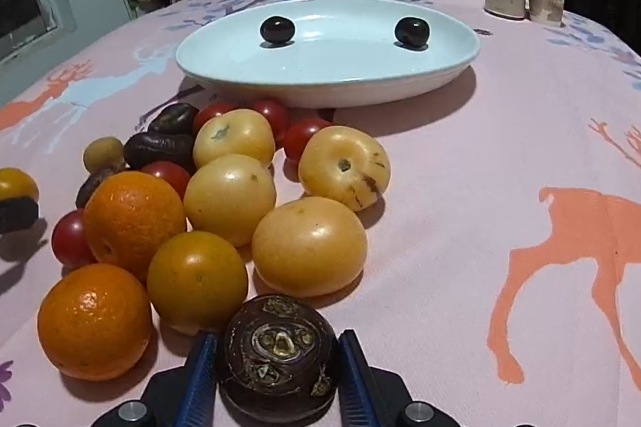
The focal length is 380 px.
* **the white plate at (x=344, y=58) distance to camera:** 29.4 centimetres
* **width of the dark brown fruit at (x=276, y=357) in scene:** 3.6 centimetres
* **distance from the orange fruit at (x=96, y=315) to the white plate at (x=344, y=58):** 28.4 centimetres
* **the dark brown fruit at (x=276, y=357) distance from the yellow fruit at (x=198, y=277):** 3.8 centimetres
